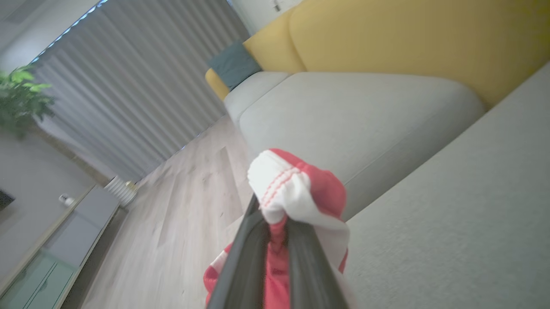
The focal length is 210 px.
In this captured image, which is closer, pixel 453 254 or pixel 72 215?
pixel 453 254

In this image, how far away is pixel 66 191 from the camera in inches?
91.32

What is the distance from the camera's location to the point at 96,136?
302.5cm

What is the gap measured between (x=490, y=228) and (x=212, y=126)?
3397 millimetres

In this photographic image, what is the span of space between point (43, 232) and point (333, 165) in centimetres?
275.7

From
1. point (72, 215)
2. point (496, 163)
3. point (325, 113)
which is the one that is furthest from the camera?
point (72, 215)

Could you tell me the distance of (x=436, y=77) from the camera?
57.9 cm

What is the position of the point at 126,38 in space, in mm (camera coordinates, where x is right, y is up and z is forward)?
(-1997, 1688, 2719)

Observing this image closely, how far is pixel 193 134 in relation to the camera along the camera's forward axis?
3.43m

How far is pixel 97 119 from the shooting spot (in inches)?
116.09

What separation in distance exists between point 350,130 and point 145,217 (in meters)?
2.21

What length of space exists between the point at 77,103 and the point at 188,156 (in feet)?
5.77

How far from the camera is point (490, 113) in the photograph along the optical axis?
14.89 inches

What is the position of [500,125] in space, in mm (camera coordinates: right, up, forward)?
(379, 65, 333)

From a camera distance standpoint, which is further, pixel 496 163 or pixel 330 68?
pixel 330 68

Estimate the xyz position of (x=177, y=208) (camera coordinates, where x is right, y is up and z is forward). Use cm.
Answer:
(-83.1, -38.0, 177.6)

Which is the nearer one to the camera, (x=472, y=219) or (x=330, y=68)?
(x=472, y=219)

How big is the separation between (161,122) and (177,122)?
23.1cm

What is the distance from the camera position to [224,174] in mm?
1736

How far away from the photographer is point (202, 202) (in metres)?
1.60

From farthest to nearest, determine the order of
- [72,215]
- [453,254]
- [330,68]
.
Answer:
[72,215] → [330,68] → [453,254]

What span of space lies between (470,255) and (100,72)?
3876 mm

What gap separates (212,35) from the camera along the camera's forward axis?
9.878 feet
